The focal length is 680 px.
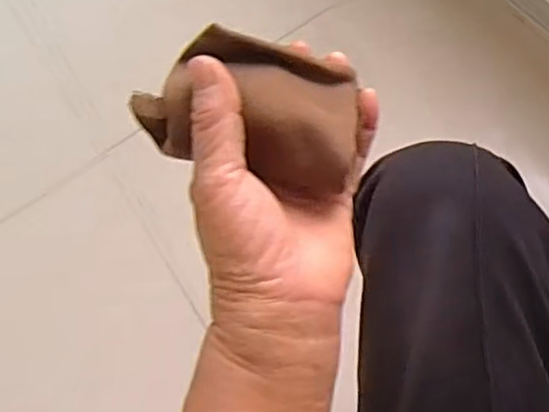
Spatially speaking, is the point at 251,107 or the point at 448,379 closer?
the point at 251,107

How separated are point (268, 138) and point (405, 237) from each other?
0.434 ft

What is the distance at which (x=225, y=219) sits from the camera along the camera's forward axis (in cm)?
32.7

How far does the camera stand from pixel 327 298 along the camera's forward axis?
33.9cm

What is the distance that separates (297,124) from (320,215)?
0.166 ft

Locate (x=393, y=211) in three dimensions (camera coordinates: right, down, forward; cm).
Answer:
(7.6, 0.4, 44.2)

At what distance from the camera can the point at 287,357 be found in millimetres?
330

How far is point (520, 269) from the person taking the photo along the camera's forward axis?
16.58 inches

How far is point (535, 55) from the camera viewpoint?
3.429 feet

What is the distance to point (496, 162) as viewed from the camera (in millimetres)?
455

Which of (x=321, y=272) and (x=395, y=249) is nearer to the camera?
(x=321, y=272)

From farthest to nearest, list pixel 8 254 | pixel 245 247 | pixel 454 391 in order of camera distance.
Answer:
pixel 8 254 > pixel 454 391 > pixel 245 247

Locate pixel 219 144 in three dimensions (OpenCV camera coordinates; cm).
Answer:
(-2.5, -2.9, 33.0)

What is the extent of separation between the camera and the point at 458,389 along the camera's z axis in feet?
1.314

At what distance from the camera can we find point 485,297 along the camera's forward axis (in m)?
0.402

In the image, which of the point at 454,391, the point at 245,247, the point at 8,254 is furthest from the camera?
the point at 8,254

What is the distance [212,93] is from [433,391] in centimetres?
21.3

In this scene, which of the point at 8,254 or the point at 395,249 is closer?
the point at 395,249

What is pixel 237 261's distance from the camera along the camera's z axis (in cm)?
32.4

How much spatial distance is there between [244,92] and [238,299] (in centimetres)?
10.0

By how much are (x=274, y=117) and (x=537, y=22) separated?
82.6 cm

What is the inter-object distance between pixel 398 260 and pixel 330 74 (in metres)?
0.131

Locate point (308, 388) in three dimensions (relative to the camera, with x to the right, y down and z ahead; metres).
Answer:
(0.017, 0.082, 0.334)
